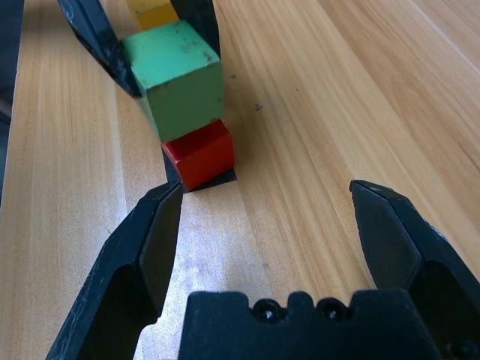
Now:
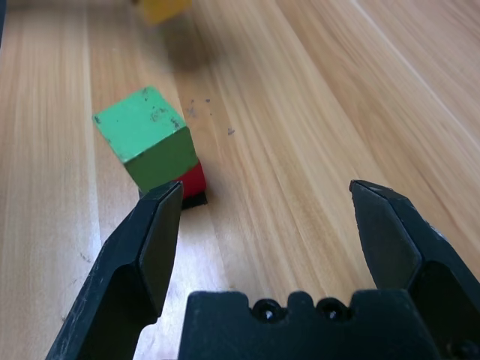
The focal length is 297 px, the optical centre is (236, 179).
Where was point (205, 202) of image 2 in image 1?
[235, 178]
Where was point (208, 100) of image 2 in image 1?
[233, 76]
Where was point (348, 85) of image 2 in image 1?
[380, 58]
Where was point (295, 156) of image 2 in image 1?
[326, 131]
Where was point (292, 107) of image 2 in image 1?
[322, 82]
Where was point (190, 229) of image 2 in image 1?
[220, 205]
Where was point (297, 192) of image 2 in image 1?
[330, 168]
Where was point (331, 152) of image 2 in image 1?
[365, 127]
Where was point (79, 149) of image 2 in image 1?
[103, 127]
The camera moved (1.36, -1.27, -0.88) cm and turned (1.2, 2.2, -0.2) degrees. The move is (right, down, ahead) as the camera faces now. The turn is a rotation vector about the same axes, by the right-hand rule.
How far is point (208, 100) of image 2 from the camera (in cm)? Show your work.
Match in image 1: (233, 76)
Lens distortion: small
Without the rotation = (233, 76) rotated by (-1.2, -2.2, 0.2) degrees = (222, 83)
Disparity in y = 83 - 100 = -17 px
Pixels from centre = 83 - 179 = -96 px
Depth = (focal length * move down - pixels from centre * move ahead) / disparity = (297 * (-1.27) - (-96) * (-0.88)) / (-17) = (-377.19 - 84.48) / (-17) = -461.67 / (-17) = 27.2 cm
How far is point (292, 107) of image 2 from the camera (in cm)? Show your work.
Match in image 1: (322, 82)
Lens distortion: small
Without the rotation = (322, 82) rotated by (-1.2, -2.2, 0.2) degrees = (310, 90)
Disparity in x = 310 - 292 = 18 px
Pixels from centre = 310 - 236 = 74 px
Depth = (focal length * move right - pixels from centre * move ahead) / disparity = (297 * 1.36 - 74 * (-0.88)) / 18 = (403.92 - (-65.12)) / 18 = 469.04 / 18 = 26.1 cm
